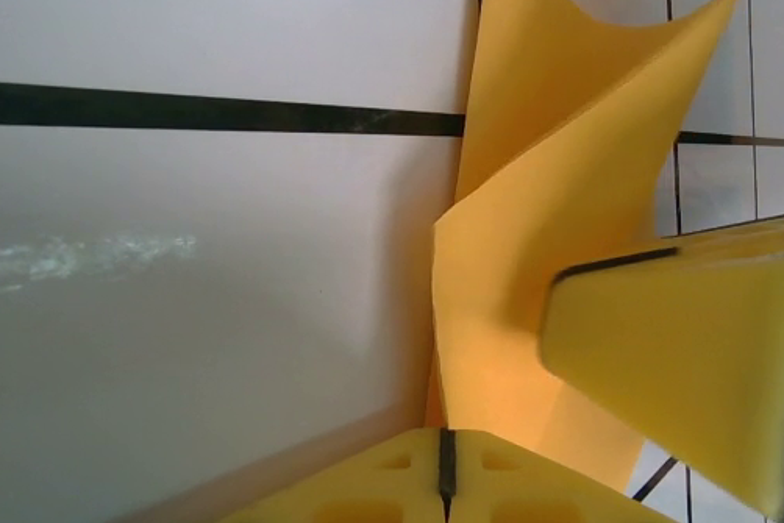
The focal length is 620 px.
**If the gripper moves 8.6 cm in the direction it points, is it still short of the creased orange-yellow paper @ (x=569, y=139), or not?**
No

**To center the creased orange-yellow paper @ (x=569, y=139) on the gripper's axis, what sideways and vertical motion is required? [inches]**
It's 0.9 in right and 1.5 in up in the gripper's frame.

